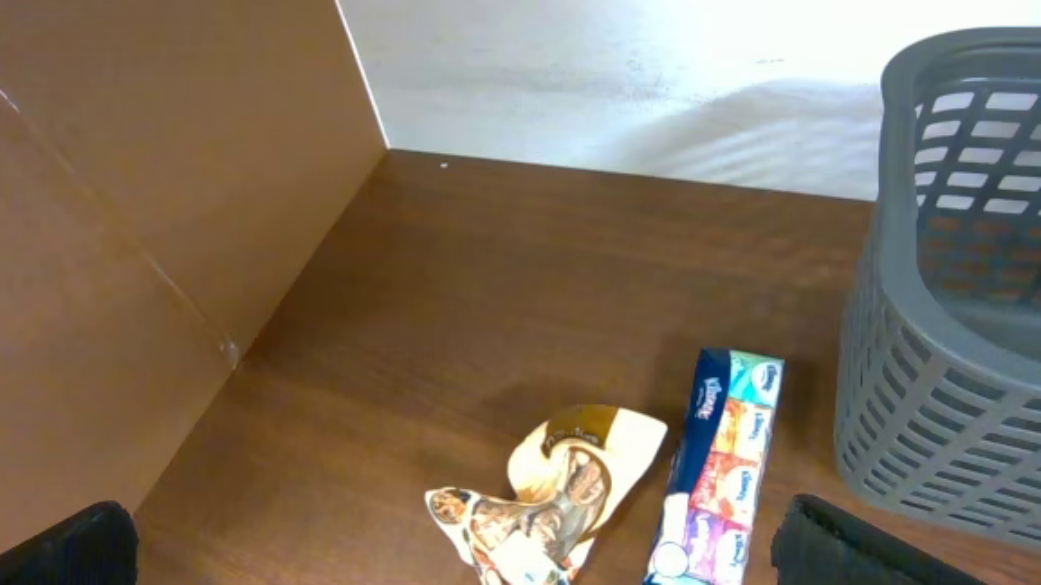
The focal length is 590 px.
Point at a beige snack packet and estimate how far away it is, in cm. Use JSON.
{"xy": [580, 461], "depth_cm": 52.1}
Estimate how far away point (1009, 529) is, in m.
0.425
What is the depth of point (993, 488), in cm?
37.2
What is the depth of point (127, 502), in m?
0.611
